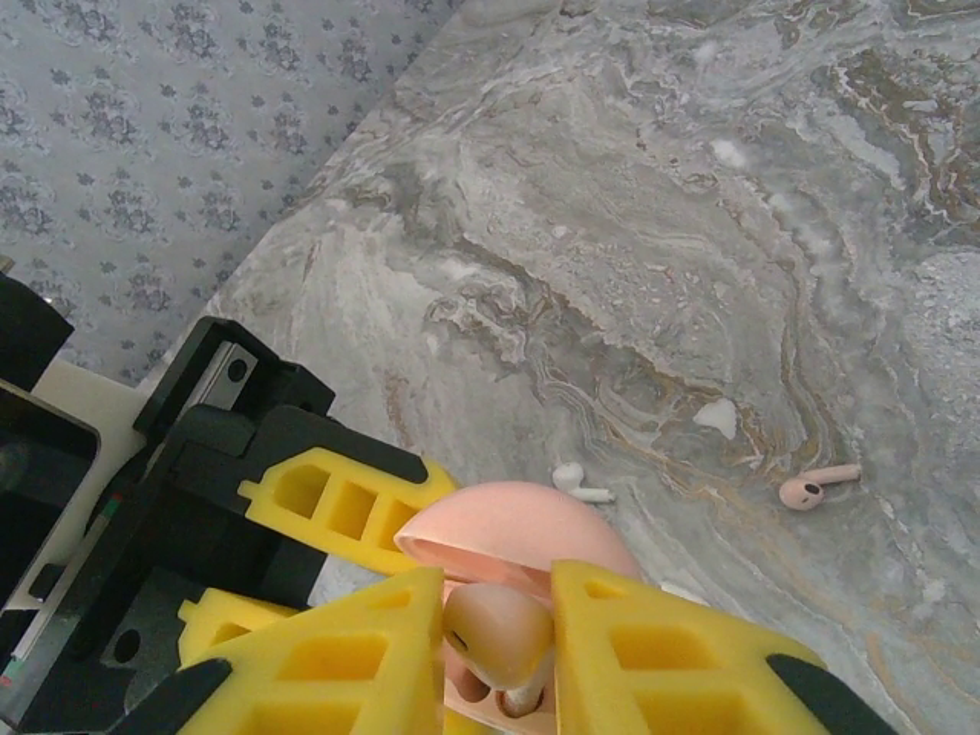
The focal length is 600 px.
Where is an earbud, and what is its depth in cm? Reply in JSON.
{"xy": [801, 493], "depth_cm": 23.7}
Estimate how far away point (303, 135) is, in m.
0.68
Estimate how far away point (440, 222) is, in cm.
48.3
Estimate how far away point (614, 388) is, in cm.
32.2
